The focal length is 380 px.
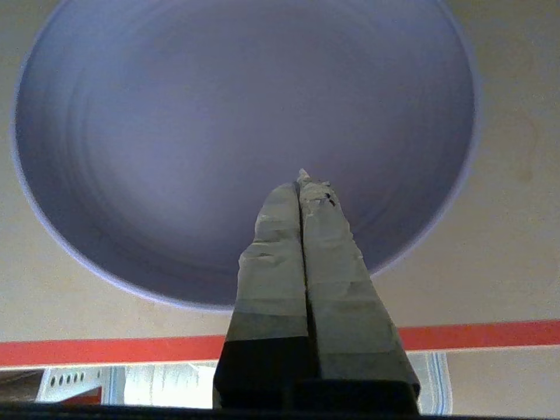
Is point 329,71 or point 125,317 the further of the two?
point 329,71

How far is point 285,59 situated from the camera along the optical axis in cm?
21.5

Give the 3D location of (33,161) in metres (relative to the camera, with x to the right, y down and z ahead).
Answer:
(-0.113, -0.022, 0.168)

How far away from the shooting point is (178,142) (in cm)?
20.0

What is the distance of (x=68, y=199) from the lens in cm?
16.9

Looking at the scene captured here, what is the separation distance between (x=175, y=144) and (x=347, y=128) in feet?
0.302

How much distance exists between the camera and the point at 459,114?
172 mm

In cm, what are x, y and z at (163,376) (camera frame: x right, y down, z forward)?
(-10.7, 15.3, 34.0)

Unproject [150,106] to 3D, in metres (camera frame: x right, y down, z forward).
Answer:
(-0.073, -0.058, 0.208)

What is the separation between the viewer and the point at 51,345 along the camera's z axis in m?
0.157

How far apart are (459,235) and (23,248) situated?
20.7cm

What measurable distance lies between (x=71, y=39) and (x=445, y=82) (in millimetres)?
192

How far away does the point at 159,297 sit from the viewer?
0.442 feet

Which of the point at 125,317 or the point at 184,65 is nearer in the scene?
the point at 125,317

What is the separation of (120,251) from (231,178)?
0.064 meters

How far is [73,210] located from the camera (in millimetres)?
166

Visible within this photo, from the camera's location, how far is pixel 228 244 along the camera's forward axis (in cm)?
17.3

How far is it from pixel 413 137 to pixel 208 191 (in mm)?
105

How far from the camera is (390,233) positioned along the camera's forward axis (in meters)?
0.154

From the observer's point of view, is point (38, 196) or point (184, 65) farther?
point (184, 65)
